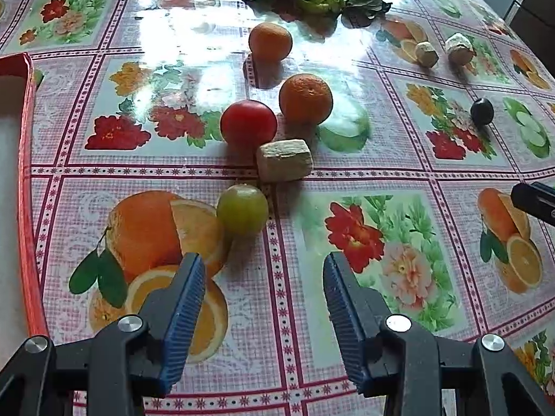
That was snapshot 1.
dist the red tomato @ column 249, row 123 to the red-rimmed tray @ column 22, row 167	0.126 m.
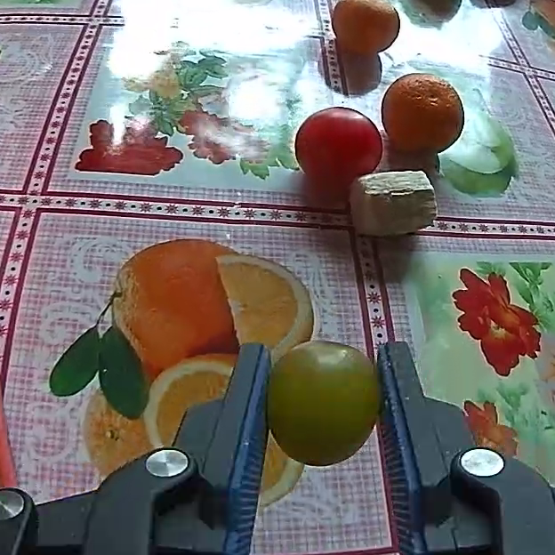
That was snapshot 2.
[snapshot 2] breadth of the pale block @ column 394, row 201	0.031 m.
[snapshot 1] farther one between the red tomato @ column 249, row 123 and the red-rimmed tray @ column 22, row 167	The red tomato.
